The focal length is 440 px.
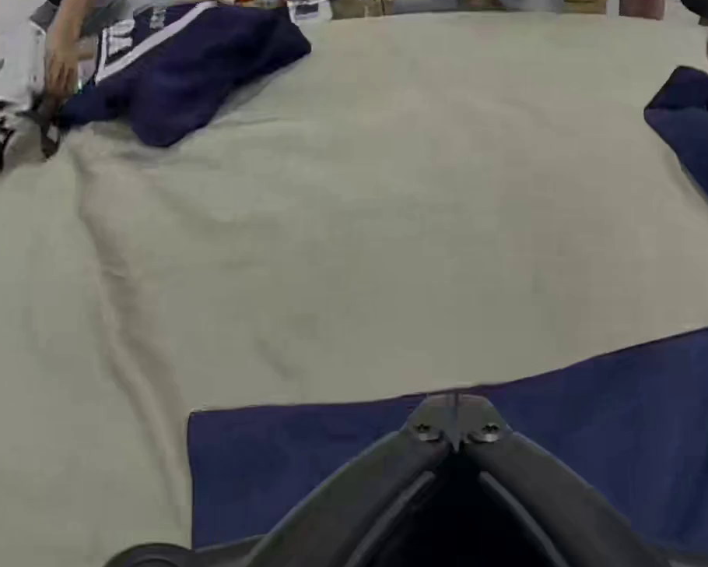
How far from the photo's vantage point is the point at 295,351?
0.268 meters

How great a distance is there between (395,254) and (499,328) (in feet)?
0.299

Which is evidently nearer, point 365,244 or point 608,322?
point 608,322

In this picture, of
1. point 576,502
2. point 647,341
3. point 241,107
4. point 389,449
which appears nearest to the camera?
point 576,502

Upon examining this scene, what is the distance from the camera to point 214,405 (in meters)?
0.252

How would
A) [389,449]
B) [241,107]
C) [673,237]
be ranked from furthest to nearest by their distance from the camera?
[241,107], [673,237], [389,449]

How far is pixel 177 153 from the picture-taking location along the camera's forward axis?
448 mm

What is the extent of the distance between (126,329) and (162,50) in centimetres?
37.2

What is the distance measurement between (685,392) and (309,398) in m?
0.203

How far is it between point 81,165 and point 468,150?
457mm

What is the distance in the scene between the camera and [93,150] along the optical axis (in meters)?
0.494

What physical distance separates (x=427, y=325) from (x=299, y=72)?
424mm

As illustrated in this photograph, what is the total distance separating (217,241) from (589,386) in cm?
28.0

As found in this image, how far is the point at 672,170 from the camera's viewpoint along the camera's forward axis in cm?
31.5

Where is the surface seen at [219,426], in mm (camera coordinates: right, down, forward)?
(-76, 79, 236)

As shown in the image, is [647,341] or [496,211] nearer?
[647,341]

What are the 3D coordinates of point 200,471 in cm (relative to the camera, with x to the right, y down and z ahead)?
(-8.5, 10.1, 22.0)

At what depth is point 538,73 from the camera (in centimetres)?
46.3

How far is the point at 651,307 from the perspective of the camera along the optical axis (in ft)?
0.783

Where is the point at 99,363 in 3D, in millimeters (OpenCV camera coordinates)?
(-180, 61, 283)

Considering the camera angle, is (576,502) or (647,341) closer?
(576,502)

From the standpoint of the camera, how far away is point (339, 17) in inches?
49.03

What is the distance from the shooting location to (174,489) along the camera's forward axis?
0.728ft
